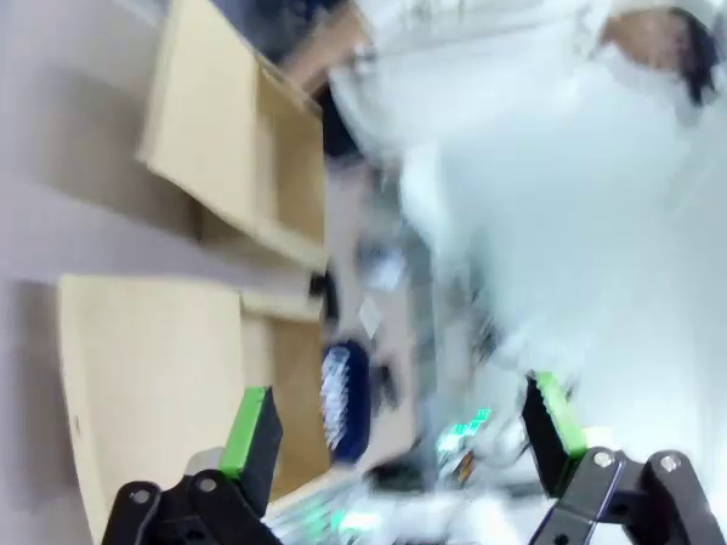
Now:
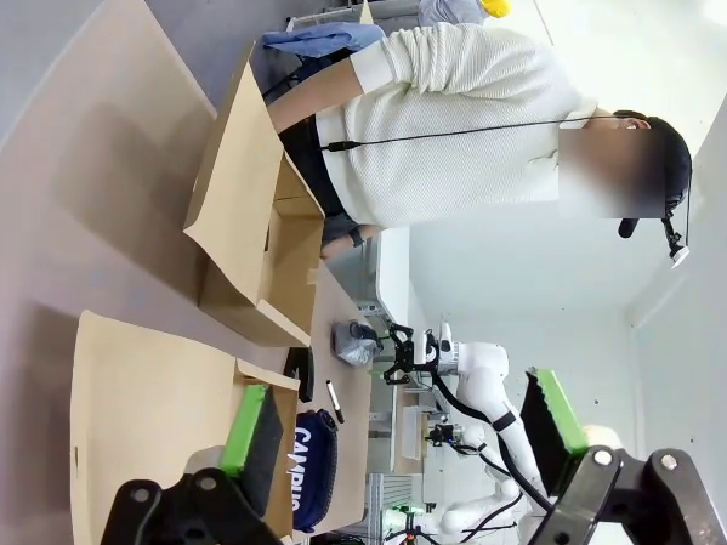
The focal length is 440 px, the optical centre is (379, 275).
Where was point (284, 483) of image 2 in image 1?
[317, 424]
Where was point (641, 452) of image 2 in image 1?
[690, 347]
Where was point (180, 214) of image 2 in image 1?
hidden
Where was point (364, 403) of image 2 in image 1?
[402, 324]
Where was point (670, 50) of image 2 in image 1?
out of view
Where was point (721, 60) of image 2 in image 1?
out of view
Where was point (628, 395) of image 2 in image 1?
[671, 289]
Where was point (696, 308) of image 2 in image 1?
out of view
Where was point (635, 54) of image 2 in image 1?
out of view
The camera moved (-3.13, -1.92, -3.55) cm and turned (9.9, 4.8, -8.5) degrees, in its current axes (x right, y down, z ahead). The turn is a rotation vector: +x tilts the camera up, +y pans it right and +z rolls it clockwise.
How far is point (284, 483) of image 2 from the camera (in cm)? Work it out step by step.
Match in image 1: (317, 424)
Lens distortion: too large to triangulate
Estimated depth: about 56.8 cm
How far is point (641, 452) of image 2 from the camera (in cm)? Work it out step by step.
Match in image 1: (690, 347)
Lens distortion: too large to triangulate
Estimated depth: about 299.8 cm
